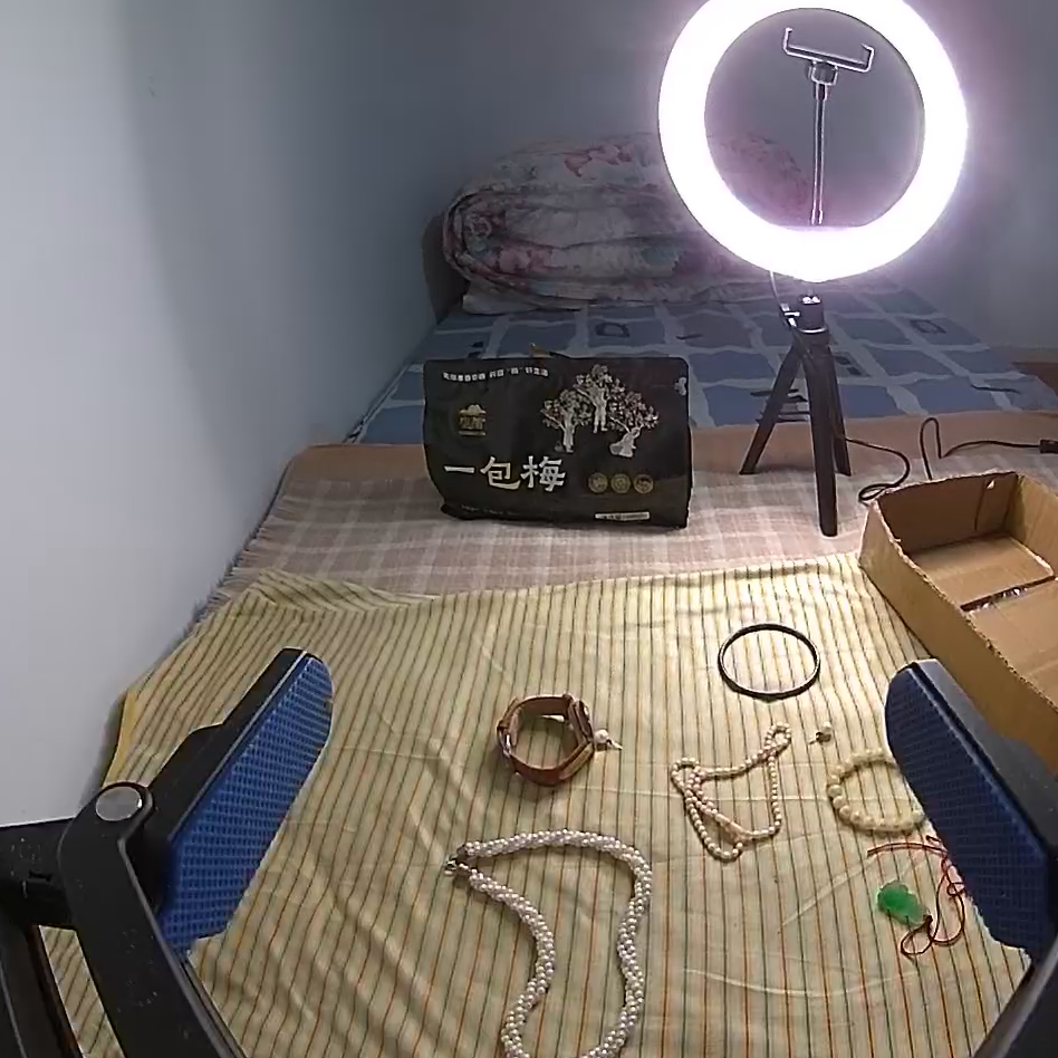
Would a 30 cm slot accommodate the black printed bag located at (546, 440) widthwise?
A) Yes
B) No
A) Yes
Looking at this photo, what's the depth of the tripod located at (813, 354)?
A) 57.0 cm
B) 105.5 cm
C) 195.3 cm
A) 57.0 cm
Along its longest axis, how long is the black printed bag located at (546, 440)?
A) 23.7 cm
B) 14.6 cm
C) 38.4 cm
A) 23.7 cm
